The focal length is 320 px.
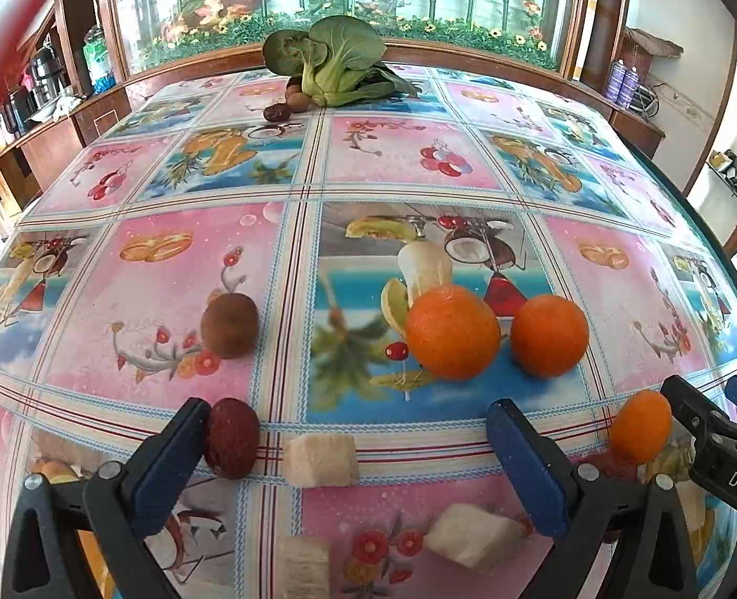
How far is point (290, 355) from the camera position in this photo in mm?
123

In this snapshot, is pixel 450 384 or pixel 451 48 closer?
pixel 450 384

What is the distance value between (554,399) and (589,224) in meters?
0.155

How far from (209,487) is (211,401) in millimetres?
34

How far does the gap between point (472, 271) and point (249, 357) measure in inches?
4.39

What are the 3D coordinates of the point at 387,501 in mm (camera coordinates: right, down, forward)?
(7, 66, 91)

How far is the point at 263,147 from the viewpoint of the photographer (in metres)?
0.229

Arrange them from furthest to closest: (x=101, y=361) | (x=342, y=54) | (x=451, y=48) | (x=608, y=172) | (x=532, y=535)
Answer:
1. (x=451, y=48)
2. (x=608, y=172)
3. (x=342, y=54)
4. (x=101, y=361)
5. (x=532, y=535)

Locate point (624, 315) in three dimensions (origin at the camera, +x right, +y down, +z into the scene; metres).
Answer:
(0.153, 0.007, 0.147)

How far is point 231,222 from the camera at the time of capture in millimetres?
170

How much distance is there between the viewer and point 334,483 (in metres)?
0.082

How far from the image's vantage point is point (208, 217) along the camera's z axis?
0.172 metres

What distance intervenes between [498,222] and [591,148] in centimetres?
30.1

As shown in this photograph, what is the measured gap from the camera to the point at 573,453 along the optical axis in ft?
0.331

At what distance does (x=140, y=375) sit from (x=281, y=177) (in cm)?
15.0

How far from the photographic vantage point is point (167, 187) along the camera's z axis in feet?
0.639

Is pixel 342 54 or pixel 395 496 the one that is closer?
pixel 395 496

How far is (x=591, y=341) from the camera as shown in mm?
134

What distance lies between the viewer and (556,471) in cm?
6.3

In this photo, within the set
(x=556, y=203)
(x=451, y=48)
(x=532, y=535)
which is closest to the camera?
(x=532, y=535)

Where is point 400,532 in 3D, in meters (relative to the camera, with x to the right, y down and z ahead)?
(0.012, 0.075, 0.085)

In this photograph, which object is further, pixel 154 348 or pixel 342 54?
pixel 342 54

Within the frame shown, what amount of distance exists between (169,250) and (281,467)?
0.133 meters
